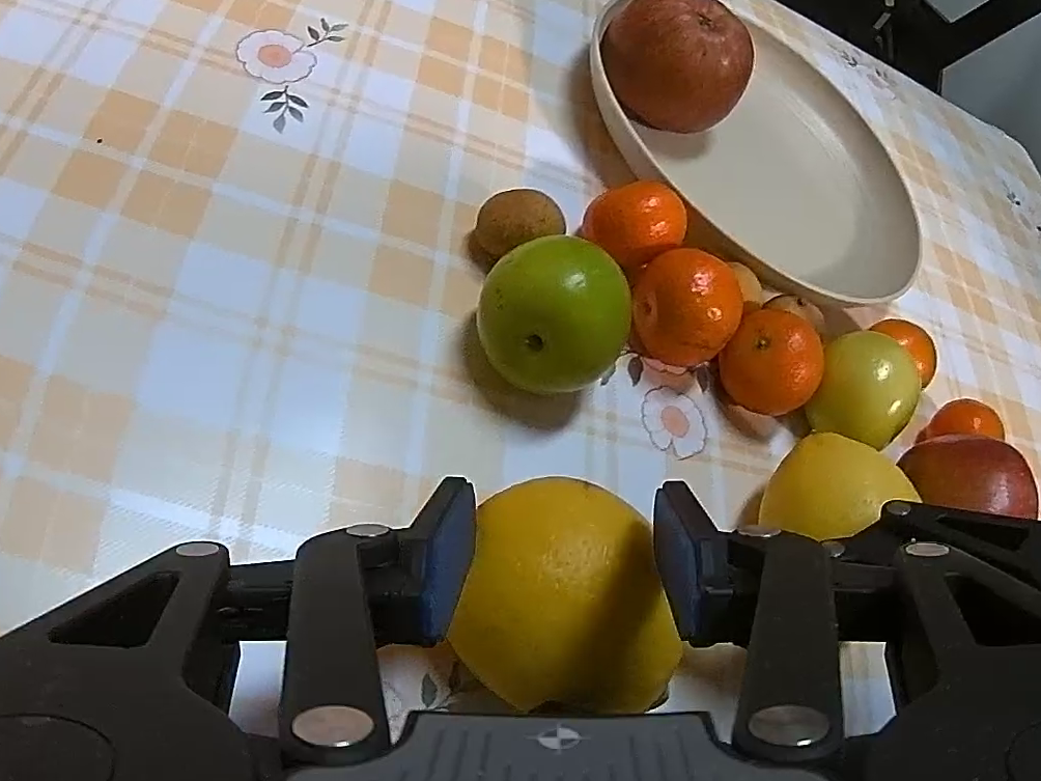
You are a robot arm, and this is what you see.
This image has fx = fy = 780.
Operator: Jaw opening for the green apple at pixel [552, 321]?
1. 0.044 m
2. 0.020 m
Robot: 1. 0.044 m
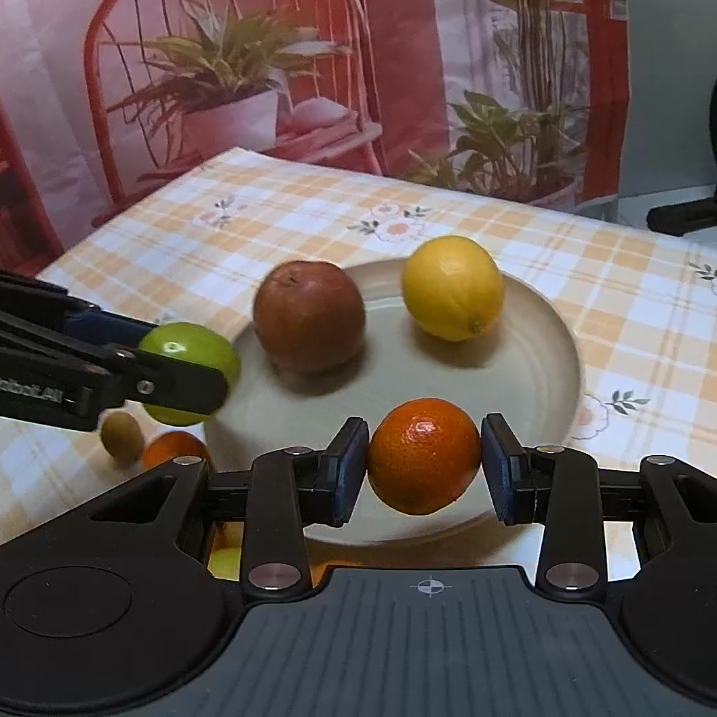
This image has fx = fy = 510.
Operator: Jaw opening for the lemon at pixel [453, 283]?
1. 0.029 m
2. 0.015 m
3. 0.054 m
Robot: 3. 0.054 m
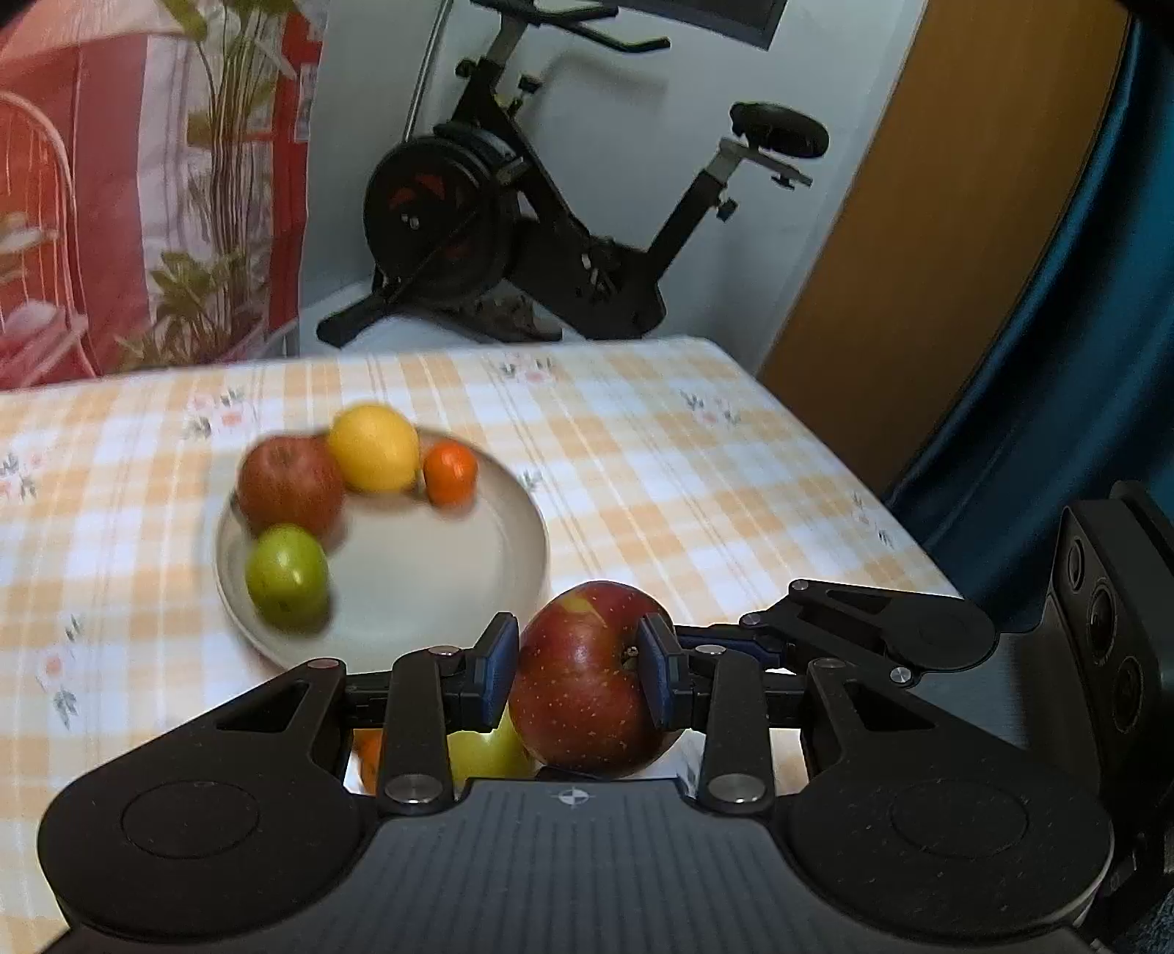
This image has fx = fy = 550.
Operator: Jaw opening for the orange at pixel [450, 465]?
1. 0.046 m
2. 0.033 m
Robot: 2. 0.033 m
